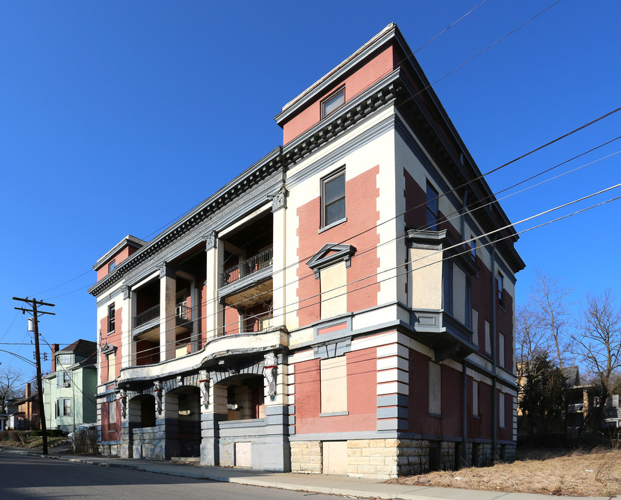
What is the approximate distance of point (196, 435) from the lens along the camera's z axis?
99.9 feet

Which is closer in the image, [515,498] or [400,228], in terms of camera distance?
[515,498]

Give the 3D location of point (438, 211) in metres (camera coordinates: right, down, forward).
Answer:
(5.77, -1.74, 23.05)

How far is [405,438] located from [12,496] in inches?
454

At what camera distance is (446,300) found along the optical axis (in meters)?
20.2

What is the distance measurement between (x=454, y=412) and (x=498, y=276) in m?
13.7

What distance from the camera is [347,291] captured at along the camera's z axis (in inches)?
779

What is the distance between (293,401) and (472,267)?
1019 cm

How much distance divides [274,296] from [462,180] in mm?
11074

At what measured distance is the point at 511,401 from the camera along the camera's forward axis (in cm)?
3303

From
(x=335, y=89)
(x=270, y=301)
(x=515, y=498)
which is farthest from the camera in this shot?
(x=270, y=301)

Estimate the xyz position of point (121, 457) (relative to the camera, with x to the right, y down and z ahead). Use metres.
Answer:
(-12.00, 13.15, 32.47)

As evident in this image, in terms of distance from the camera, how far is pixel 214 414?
2464 centimetres

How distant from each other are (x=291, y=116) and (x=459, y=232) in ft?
33.1

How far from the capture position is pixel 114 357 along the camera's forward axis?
3772 centimetres

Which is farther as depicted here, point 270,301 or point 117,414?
point 117,414

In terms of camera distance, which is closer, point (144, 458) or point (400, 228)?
point (400, 228)

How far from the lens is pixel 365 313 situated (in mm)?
18828

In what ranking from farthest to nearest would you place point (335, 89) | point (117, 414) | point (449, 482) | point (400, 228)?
1. point (117, 414)
2. point (335, 89)
3. point (400, 228)
4. point (449, 482)

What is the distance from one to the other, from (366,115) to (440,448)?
1351 centimetres

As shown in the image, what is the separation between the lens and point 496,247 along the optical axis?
32.4 meters

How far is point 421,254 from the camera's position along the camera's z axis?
19359mm

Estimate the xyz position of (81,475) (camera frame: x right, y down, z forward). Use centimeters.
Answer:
(-807, 795, 1806)
